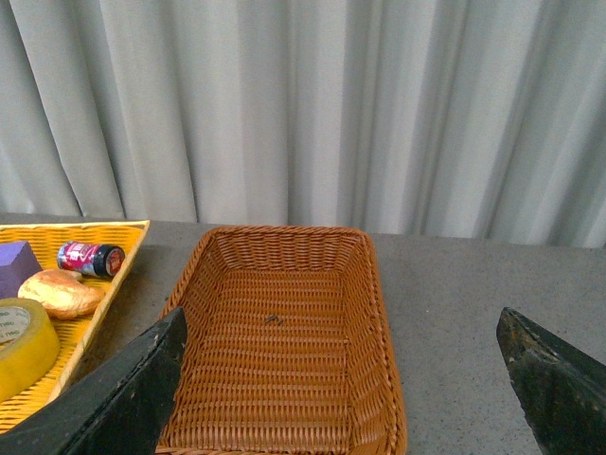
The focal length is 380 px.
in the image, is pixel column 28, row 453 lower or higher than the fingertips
lower
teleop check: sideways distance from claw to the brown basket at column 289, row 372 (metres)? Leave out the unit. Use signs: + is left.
0.024
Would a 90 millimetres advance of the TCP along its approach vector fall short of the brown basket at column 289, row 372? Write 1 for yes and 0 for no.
1
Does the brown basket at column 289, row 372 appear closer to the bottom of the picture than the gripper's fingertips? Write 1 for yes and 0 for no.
1
